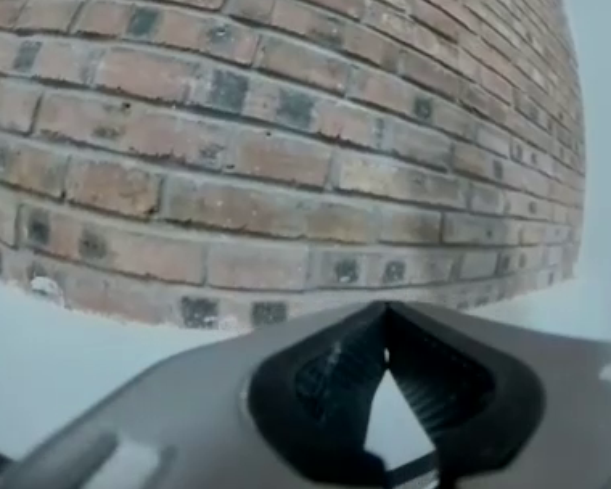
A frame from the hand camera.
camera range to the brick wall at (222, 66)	8.6 in.
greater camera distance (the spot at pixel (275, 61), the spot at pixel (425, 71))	The spot at pixel (425, 71).
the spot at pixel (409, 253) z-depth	12.4 in.
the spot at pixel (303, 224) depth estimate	10.8 in.
